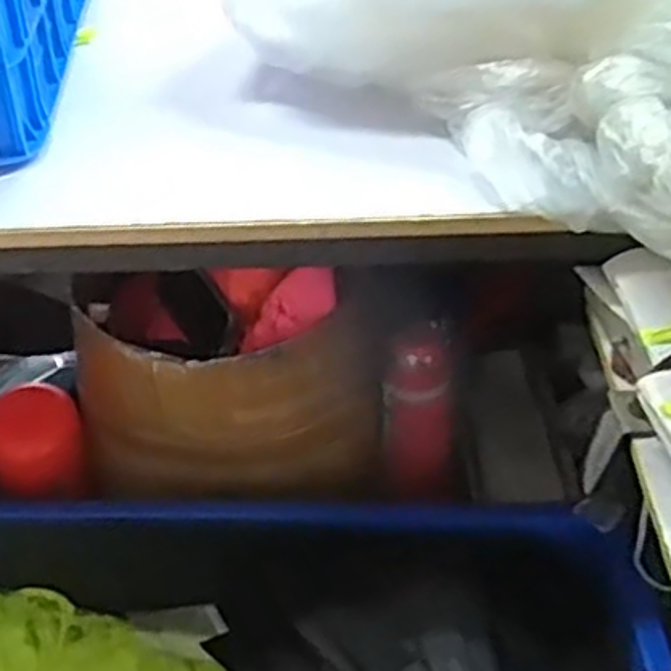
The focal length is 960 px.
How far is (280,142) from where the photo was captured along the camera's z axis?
0.969m

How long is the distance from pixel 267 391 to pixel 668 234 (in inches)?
16.01

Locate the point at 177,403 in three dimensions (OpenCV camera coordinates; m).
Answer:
(-0.158, 0.065, 0.950)

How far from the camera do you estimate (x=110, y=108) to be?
3.383ft

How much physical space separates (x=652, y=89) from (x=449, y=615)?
45.1 centimetres

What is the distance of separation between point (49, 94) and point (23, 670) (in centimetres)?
57.7

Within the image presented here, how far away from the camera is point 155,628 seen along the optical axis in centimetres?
103.4

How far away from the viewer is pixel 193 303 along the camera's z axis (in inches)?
39.36

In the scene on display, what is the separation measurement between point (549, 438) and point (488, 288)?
185 mm

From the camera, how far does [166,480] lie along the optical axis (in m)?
1.051

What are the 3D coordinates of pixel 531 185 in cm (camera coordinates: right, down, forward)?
(14.7, -11.6, 74.6)

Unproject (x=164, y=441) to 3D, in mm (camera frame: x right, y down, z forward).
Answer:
(-179, 108, 998)

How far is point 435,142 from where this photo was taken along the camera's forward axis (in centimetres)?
85.3

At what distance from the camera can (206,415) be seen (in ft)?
3.104

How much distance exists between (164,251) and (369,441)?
13.52 inches

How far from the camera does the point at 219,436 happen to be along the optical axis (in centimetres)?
96.6

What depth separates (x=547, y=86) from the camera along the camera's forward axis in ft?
2.661

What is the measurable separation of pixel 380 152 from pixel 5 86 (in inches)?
13.69
